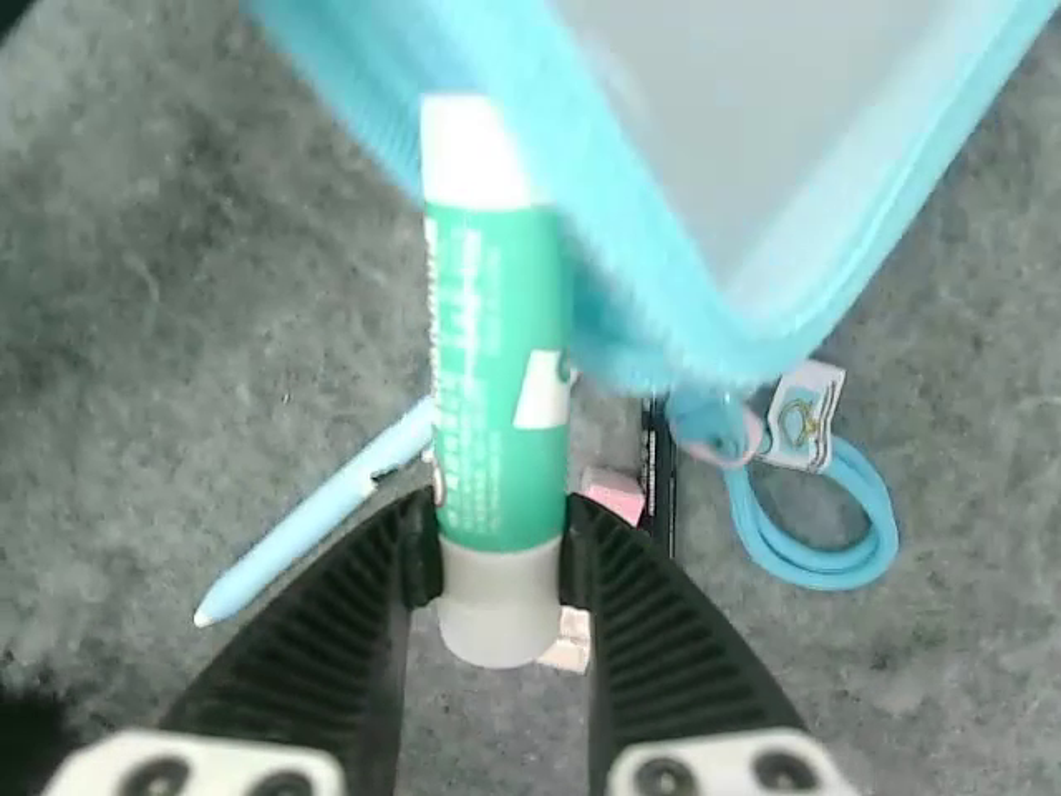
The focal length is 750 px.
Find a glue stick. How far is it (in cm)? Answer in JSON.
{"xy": [499, 266], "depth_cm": 9.8}
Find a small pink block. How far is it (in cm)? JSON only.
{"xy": [614, 490], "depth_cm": 20.6}
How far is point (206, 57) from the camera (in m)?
0.182
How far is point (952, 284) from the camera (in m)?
0.209
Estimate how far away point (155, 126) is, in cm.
18.7
